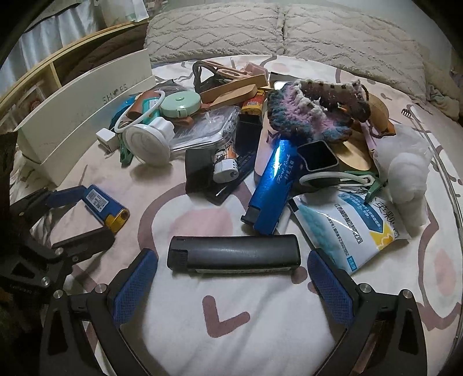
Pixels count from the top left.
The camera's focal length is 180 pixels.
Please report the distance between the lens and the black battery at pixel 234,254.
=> 9.4 centimeters
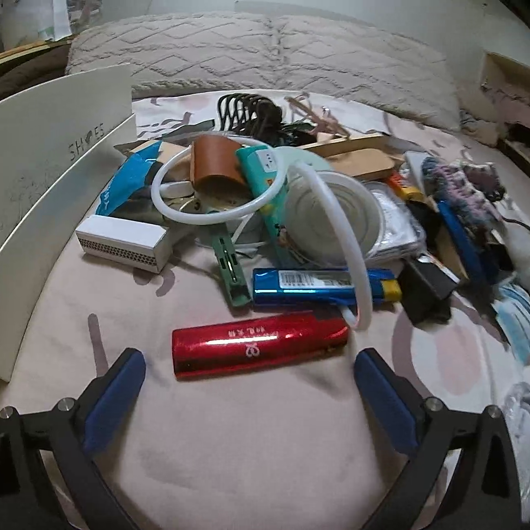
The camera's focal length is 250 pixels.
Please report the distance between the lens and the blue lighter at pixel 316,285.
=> 11.8 centimeters
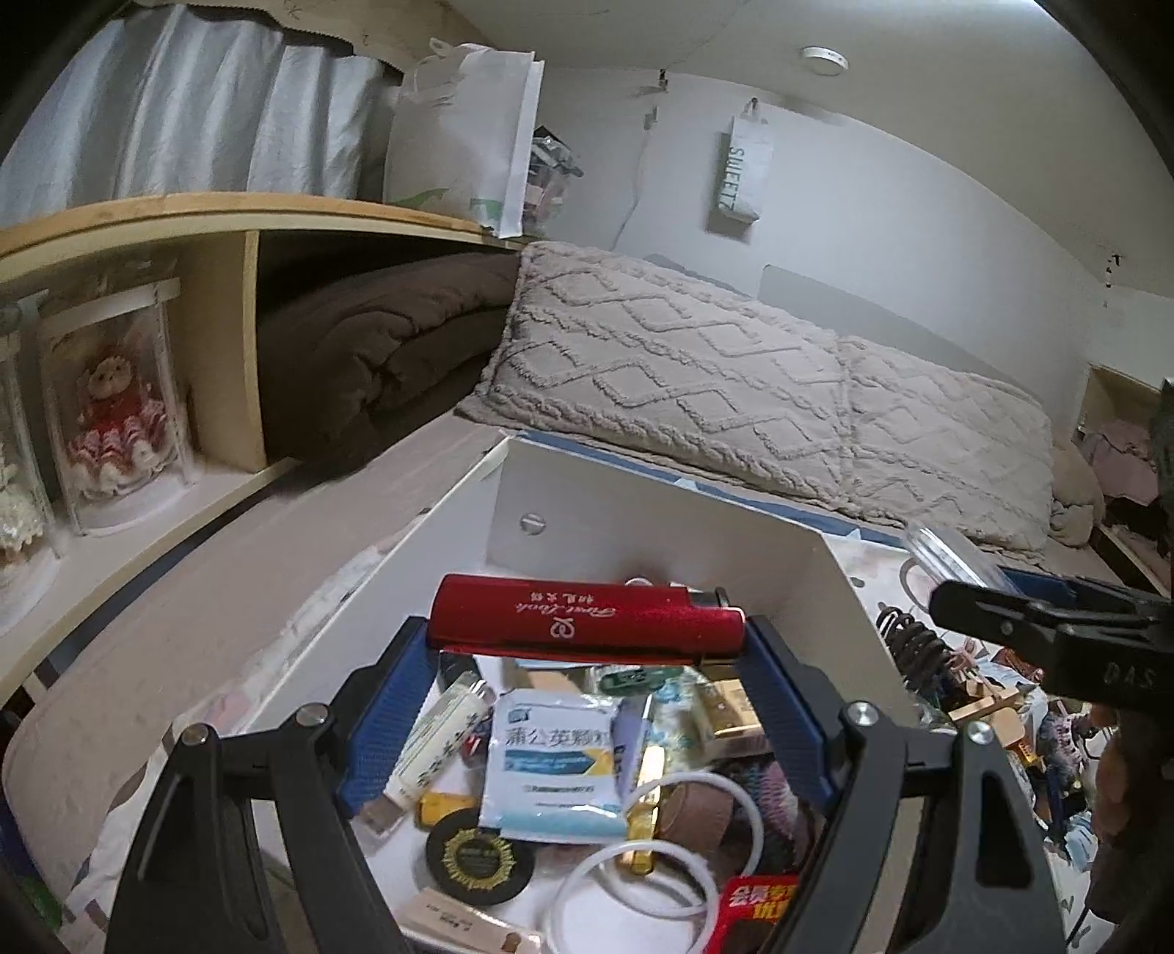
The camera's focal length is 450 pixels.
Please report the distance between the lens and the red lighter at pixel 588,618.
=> 10.4 centimeters
